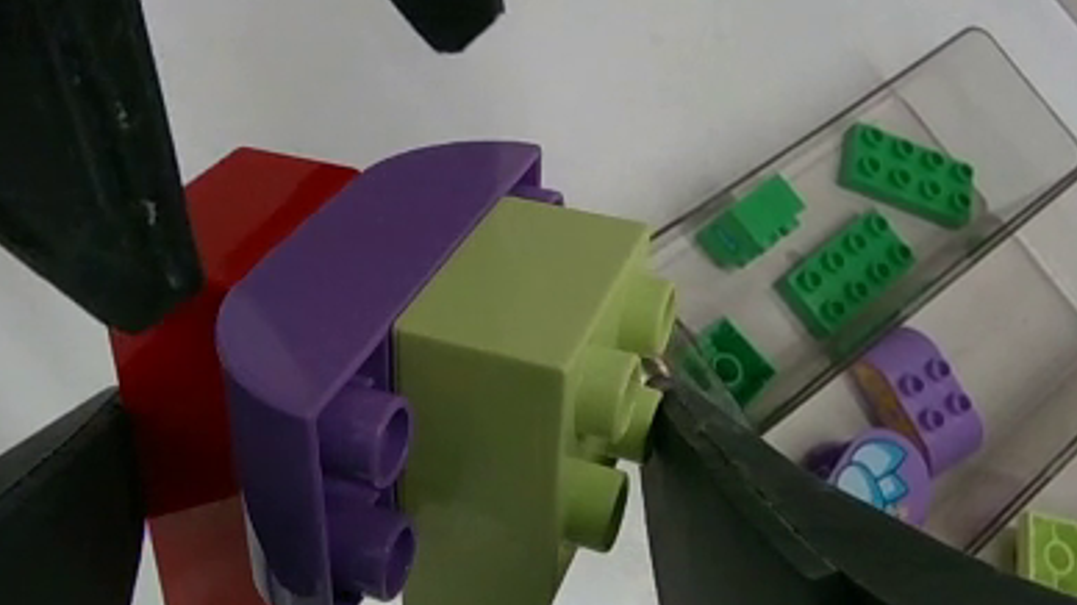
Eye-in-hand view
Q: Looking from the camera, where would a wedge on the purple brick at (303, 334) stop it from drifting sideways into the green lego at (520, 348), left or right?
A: right
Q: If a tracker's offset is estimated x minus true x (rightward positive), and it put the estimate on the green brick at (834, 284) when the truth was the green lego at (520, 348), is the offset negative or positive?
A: positive
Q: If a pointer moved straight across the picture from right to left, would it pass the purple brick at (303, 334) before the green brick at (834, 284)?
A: no
